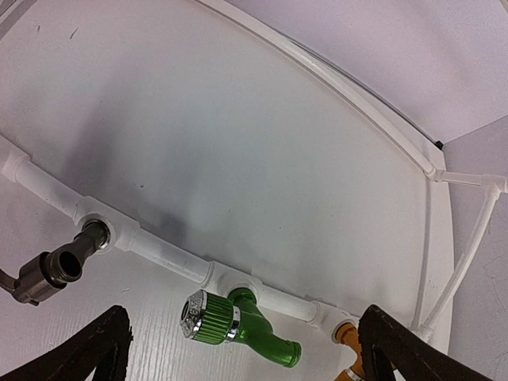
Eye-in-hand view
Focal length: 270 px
the green faucet left-right relation to gripper ... left
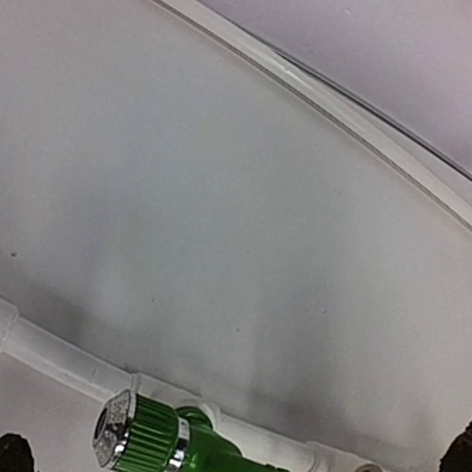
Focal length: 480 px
the green faucet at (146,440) left-right relation to gripper ... left
